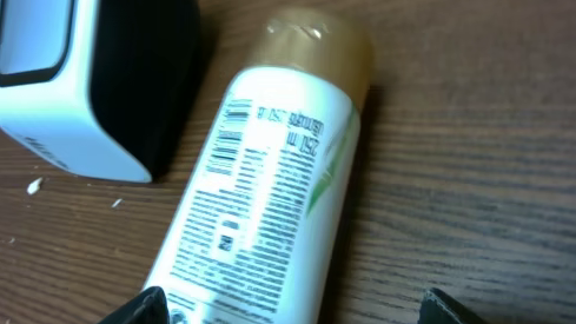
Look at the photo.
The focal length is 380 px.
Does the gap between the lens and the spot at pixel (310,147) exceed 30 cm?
No
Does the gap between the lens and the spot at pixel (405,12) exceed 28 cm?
No
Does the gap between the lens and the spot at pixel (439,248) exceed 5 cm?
Yes
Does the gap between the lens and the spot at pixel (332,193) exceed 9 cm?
Yes
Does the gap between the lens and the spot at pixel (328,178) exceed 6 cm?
Yes
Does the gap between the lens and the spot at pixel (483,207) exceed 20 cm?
No
